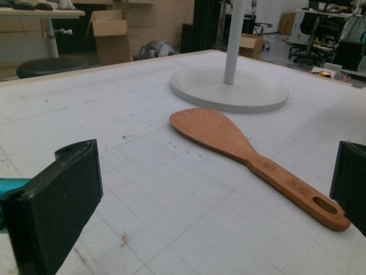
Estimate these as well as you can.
Operator: Give an estimate of the distance between the wooden spatula at x=251, y=157 and the spot at x=152, y=20. [millimeters] Roughly is fine. Tell me briefly.
Robot: Close to 2879 mm.
Operator: Give an estimate of the distance between the spot at x=40, y=42 and the spot at x=9, y=42. [millimeters] Roughly is fine. Tell me briefly.
Robot: Close to 187 mm.
Operator: Give an estimate of the distance between the spot at x=106, y=69 and the spot at x=349, y=24. [millimeters] Roughly is fine. Tell me briefly.
Robot: Close to 3419 mm.
Operator: Give an estimate of the distance between the spot at x=351, y=112 and the spot at x=321, y=141. [millimeters] Roughly is fine. Tell me briefly.
Robot: Close to 147 mm.
Operator: In this image, which is closer: the wooden spatula at x=251, y=157 or the spot at x=106, y=69? Answer in a sentence.
Robot: That would be the wooden spatula at x=251, y=157.
Operator: Checking: how far is the spot at x=40, y=42 from my camera right now, in millimeters? Roughly is fine. Tell me briefly.
Robot: Roughly 1824 mm.
Operator: distance camera the spot at x=9, y=42
[millimeters] Roughly is fine. Tell me briefly.
Robot: Roughly 1714 mm.
Operator: Tell me the distance from the viewpoint to the spot at x=351, y=112. [millimeters] Roughly is fine. Tell me briefly.
Robot: About 403 mm from the camera.
